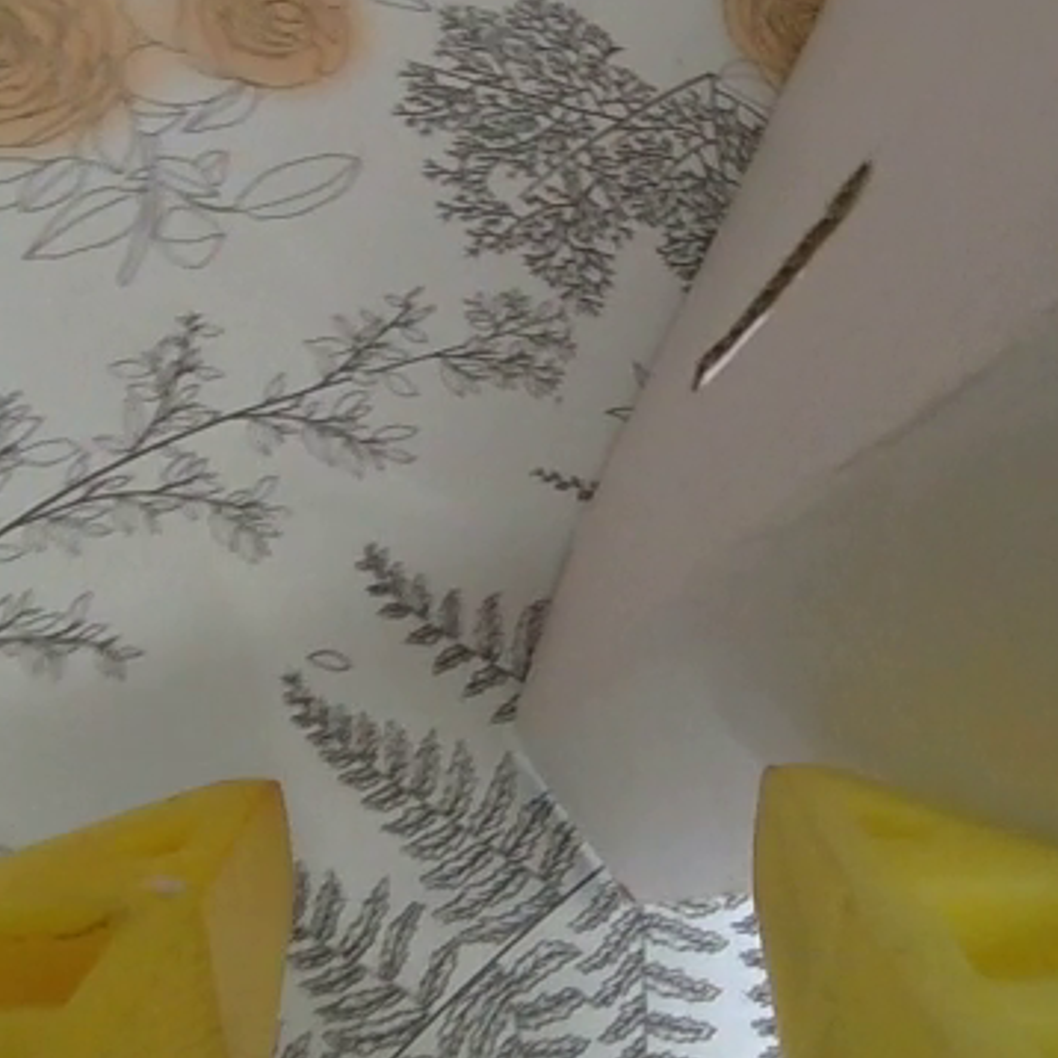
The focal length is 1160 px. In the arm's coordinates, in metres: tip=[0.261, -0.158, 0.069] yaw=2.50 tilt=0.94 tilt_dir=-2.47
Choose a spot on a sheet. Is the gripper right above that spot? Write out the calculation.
Sheet: at (149, 149)
Where the gripper would land: (375, 873)
Gap right in the picture ≈ -0.038 m
Gap up in the picture ≈ 0.096 m
Picture right, in the arm's axes = (cos(yaw), sin(yaw)) = (cos(2.50), sin(2.50)) = (-0.801, 0.598)
Picture up, in the arm's axes = (-sin(yaw), cos(yaw)) = (-0.598, -0.801)
Move = gap right * picture right + gap up * picture up = -0.038 * (-0.801, 0.598) + 0.096 * (-0.598, -0.801) = (-0.027, -0.100) m
New position = tip + move = (0.261, -0.158) + (-0.027, -0.100) = (0.234, -0.258) m
Length of the move = sqrt((-0.027)^2 + (-0.100)^2) = 0.104 m
Lined up (within 0.02 m)? 0.104 >= 0.02, so no
